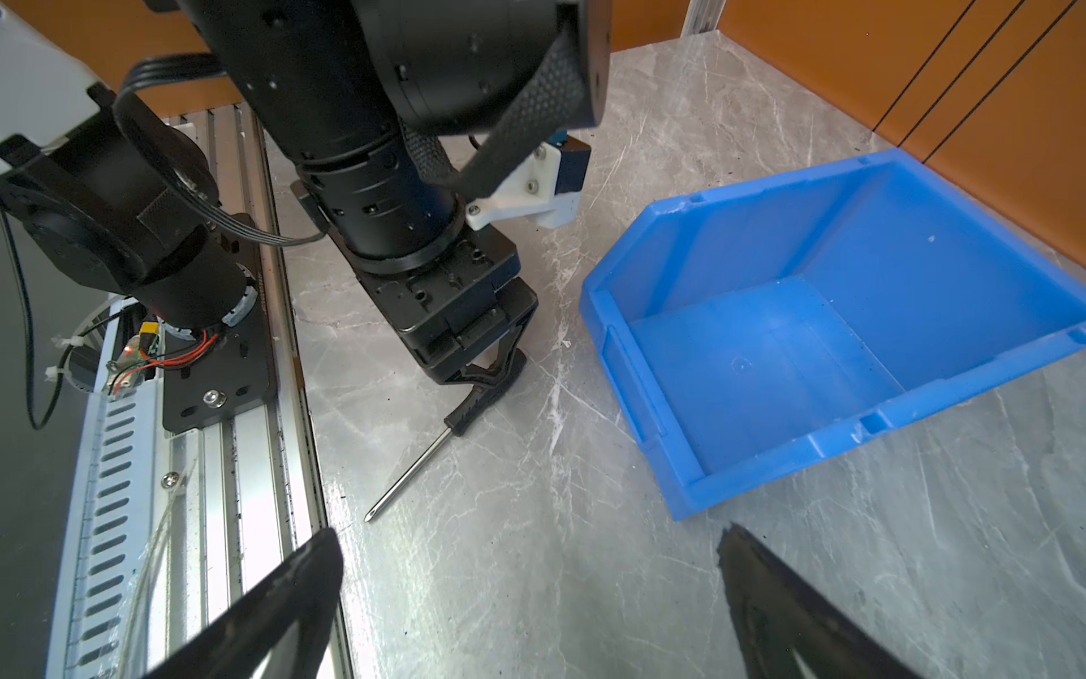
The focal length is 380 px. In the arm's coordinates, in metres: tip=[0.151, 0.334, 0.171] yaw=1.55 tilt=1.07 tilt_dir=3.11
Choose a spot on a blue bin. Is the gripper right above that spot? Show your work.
Blue bin: pixel (764, 364)
Going straight down, the gripper lands at: (522, 580)
Error right in the image ≈ 0.193 m
Error up in the image ≈ 0.135 m
Image right, in the arm's axes = (cos(yaw), sin(yaw)) = (cos(1.55), sin(1.55)) = (0.021, 1.000)
Image up, in the arm's axes = (-sin(yaw), cos(yaw)) = (-1.000, 0.021)
Move = error right × image right + error up × image up = 0.193 × (0.021, 1.000) + 0.135 × (-1.000, 0.021) = (-0.131, 0.196) m
New position = tip + move = (0.151, 0.334) + (-0.131, 0.196) = (0.020, 0.530) m
Length of the move = √((-0.131)² + 0.196²) = 0.236 m
Lined up (within 0.02 m)? 0.236 ≥ 0.02, so no
